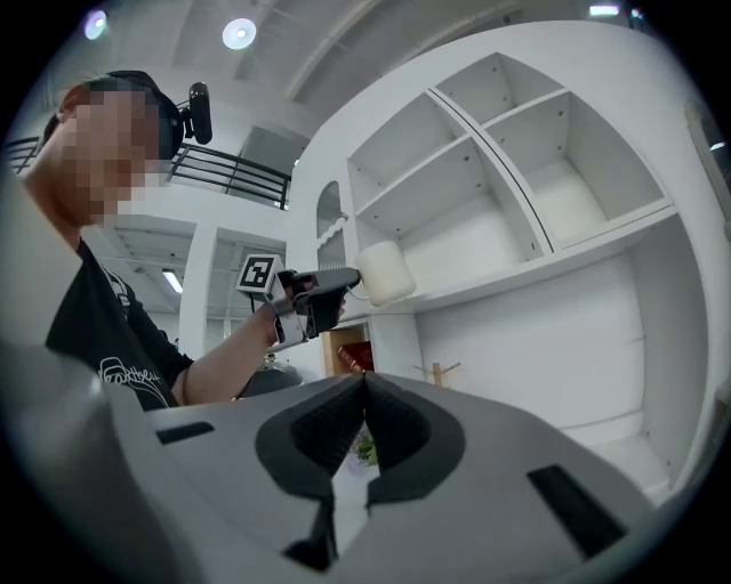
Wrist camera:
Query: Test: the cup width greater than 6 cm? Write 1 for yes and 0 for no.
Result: 1
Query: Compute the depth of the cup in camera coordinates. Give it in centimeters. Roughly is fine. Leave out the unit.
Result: 28
